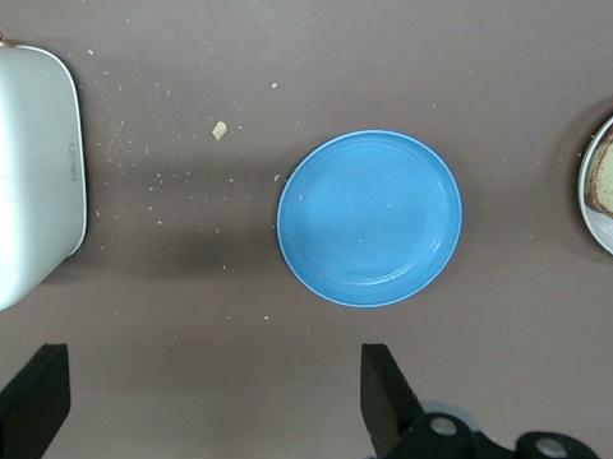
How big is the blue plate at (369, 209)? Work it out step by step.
Real size: about 19.9 cm
Opposite edges: (304, 283), (434, 153)
Apparent size = sqrt((434 - 304)^2 + (283 - 153)^2) = 184 px
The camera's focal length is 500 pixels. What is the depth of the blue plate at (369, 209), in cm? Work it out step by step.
Depth = focal length * real size / apparent size = 500 * 19.9 / 184 = 54.1 cm
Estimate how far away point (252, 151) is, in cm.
54.1
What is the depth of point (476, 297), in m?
0.574
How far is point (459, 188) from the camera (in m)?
0.549
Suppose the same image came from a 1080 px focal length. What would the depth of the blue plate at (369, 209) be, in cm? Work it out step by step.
Depth = focal length * real size / apparent size = 1080 * 19.9 / 184 = 116.8 cm
